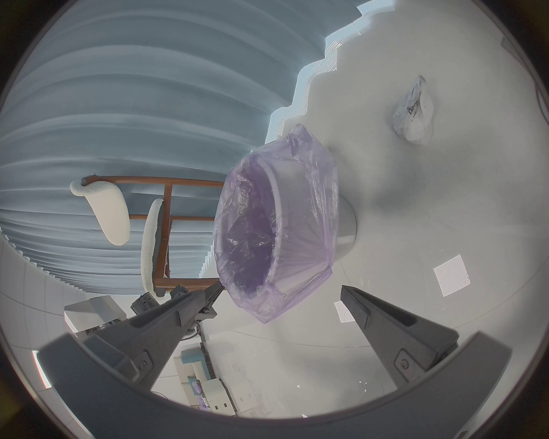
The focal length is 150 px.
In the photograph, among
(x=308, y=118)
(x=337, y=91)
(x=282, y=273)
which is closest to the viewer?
(x=282, y=273)

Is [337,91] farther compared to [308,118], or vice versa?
[308,118]

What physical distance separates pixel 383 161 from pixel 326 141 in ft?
0.58

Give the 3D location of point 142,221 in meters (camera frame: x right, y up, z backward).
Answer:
(-0.780, -0.007, -0.705)

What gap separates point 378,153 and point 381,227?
0.516 ft

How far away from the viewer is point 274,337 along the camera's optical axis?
20.25 inches

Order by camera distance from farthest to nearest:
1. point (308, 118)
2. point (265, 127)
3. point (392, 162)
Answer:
1. point (265, 127)
2. point (308, 118)
3. point (392, 162)

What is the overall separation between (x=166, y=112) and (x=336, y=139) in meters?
0.55

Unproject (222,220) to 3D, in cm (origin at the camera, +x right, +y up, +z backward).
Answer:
(-10.1, 0.0, -28.4)

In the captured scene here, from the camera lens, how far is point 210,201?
2.719 feet

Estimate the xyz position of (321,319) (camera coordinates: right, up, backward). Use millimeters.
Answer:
(134, -277, -360)

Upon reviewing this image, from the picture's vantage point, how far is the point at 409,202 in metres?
0.21

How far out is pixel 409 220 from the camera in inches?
8.35

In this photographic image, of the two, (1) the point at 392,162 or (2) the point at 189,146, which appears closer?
(1) the point at 392,162

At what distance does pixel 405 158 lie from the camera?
0.21m

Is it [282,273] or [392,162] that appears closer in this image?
[282,273]

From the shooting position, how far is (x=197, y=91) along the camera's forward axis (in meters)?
0.38

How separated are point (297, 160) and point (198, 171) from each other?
58.7cm

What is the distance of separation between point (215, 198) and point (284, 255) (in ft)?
2.46

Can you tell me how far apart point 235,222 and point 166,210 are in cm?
43.4

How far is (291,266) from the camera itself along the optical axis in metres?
0.14

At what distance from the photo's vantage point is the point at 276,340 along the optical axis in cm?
50.2

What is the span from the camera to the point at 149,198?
649 mm
